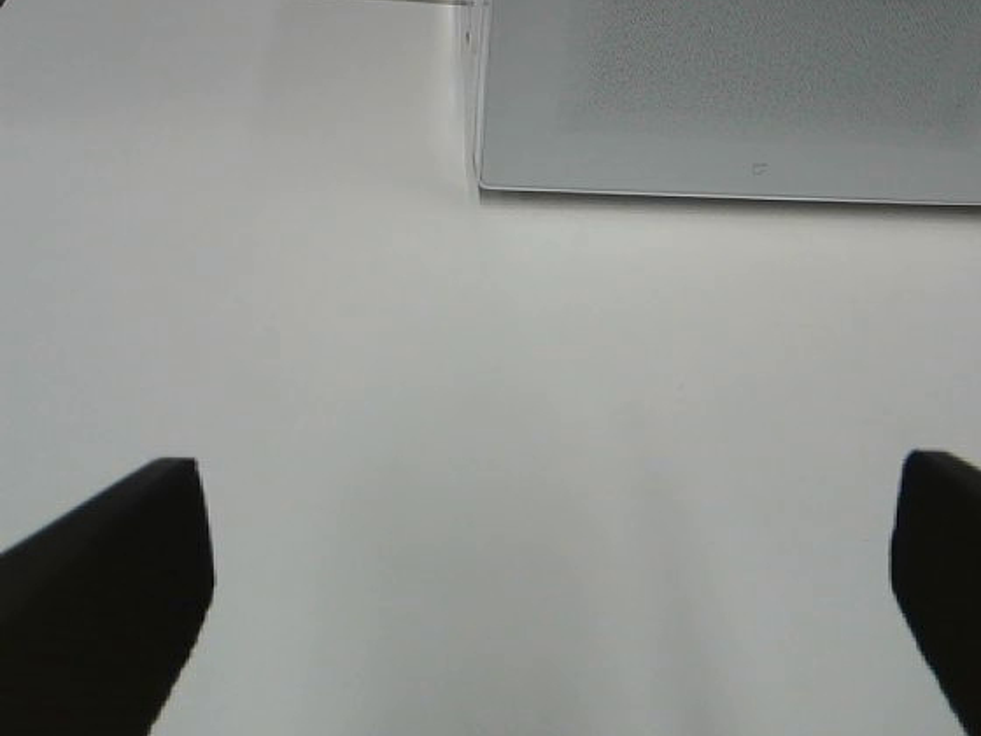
Q: I need the approach-axis distance from the fingertips to the microwave @ [761, 55]. Give it in m.
A: Roughly 0.370 m ahead of the tips.
Q: Move the jaws to point at the microwave @ [761, 55]: how far each way? Give it in m.
A: You'd go 0.113 m to the right and 0.027 m up.
